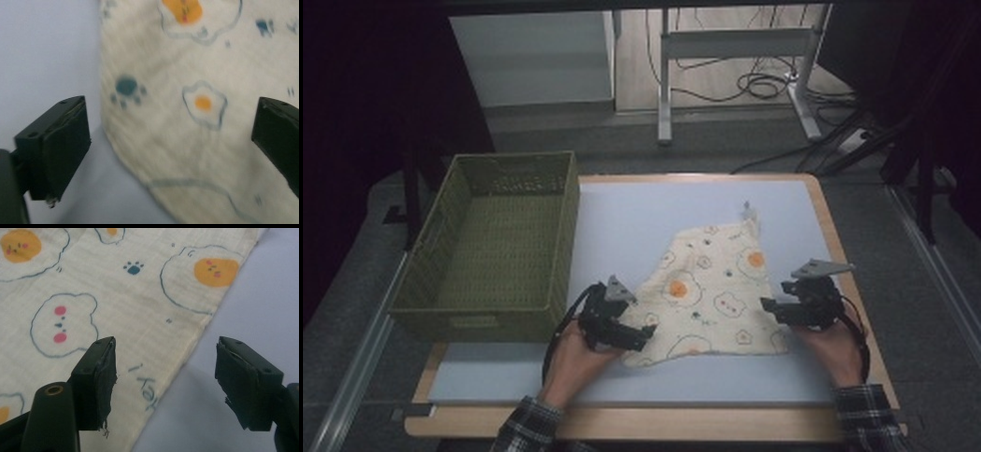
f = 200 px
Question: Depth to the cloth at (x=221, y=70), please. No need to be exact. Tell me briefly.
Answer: 13 centimeters from the camera.

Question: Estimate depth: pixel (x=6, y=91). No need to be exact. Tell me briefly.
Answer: Somewhere near 12 centimeters.

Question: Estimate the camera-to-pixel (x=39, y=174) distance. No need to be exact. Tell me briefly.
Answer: Its depth is about 7 centimeters.

